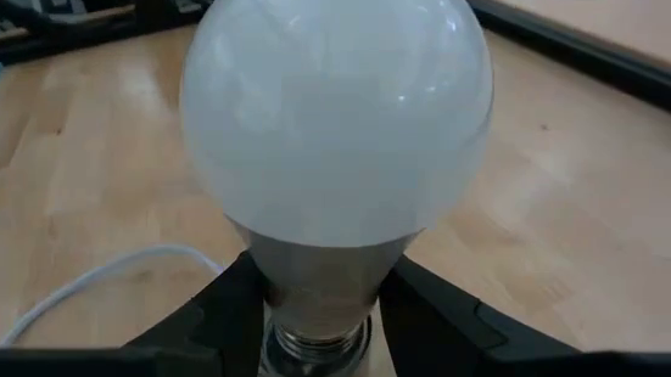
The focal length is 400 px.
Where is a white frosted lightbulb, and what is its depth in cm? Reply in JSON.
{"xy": [336, 84], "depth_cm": 5.7}
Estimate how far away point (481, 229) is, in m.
0.238
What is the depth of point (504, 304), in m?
0.200
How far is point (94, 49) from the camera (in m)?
0.560
